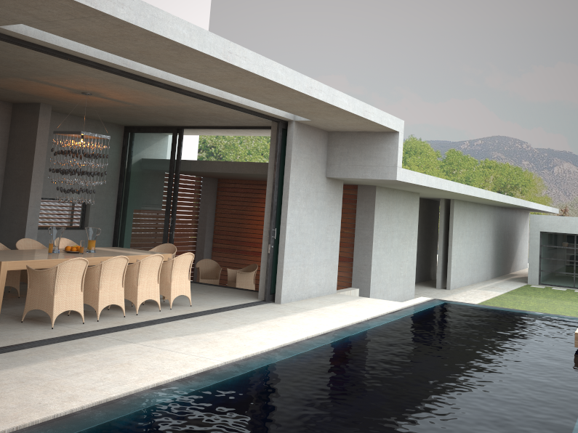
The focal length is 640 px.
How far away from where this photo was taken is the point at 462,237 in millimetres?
22395

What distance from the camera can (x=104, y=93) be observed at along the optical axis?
32.8 ft

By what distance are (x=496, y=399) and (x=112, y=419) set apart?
3584 mm

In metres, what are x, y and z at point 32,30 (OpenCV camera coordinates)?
(-2.67, -1.93, 6.60)

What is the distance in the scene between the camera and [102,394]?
19.0ft

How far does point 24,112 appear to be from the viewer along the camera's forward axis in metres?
11.8

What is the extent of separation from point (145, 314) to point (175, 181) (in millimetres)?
4802

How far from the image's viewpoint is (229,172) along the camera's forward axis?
45.7 feet

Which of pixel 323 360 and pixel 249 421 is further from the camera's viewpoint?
pixel 323 360

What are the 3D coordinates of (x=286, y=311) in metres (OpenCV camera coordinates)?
(-0.04, 1.54, 10.84)

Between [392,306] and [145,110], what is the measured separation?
582 centimetres

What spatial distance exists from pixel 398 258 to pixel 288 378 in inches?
415

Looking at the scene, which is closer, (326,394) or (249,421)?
(249,421)

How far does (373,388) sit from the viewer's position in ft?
21.4

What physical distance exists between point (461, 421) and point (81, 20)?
4882 mm

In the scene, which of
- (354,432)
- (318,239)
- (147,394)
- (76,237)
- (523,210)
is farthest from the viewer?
(523,210)

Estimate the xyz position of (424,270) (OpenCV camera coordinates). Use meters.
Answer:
(4.93, 1.95, 23.65)

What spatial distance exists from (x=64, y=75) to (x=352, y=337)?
5.31m

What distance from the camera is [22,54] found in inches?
296

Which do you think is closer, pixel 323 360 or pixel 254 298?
pixel 323 360

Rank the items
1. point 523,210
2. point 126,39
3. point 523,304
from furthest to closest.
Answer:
point 523,210, point 523,304, point 126,39

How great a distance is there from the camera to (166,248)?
12.0m

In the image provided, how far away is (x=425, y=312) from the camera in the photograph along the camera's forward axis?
462 inches
